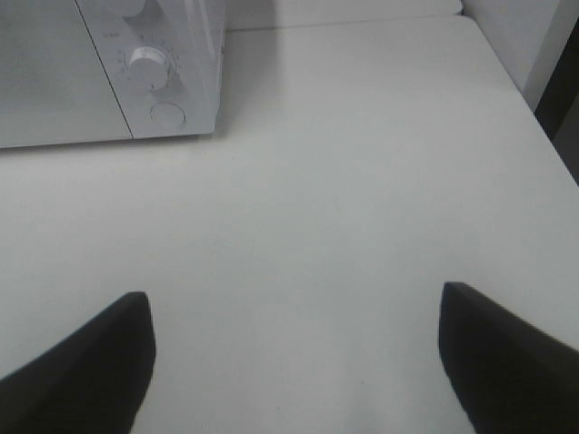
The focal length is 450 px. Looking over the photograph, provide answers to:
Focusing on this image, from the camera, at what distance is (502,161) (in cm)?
49.3

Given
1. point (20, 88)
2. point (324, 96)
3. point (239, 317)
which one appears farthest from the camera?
point (324, 96)

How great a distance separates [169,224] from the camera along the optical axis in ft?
1.46

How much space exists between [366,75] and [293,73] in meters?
0.10

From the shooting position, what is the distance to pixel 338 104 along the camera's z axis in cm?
55.7

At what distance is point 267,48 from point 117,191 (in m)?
0.30

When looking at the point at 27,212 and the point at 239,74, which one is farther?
the point at 239,74

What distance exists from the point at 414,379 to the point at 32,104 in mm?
442

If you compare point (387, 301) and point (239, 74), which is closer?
point (387, 301)

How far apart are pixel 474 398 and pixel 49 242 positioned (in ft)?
1.40

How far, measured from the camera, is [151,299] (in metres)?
0.40

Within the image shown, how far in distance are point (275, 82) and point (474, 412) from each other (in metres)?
0.54

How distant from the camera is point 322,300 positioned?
392 mm

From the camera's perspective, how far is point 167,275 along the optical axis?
0.41 m

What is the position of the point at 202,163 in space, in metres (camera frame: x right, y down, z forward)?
(-0.095, -0.058, 0.496)

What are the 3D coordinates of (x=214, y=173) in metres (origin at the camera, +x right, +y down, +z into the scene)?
(-0.081, -0.046, 0.486)

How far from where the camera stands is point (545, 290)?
0.40 m

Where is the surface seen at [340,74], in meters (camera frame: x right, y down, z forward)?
(0.067, -0.188, 0.595)

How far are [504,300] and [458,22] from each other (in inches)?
18.22

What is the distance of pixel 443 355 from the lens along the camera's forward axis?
108 millimetres

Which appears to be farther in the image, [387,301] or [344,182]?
[344,182]

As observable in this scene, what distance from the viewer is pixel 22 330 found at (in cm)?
38.1

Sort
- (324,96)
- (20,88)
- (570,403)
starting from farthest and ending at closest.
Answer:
(324,96)
(20,88)
(570,403)
